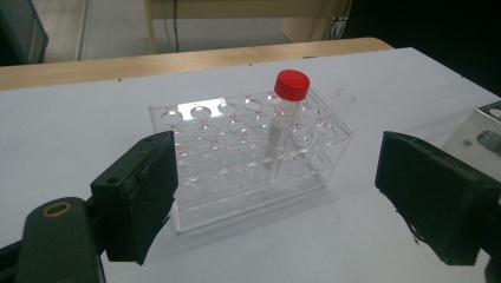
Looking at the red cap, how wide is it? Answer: Approximately 0.8 inches.
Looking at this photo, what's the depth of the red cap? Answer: Approximately 6.3 inches.
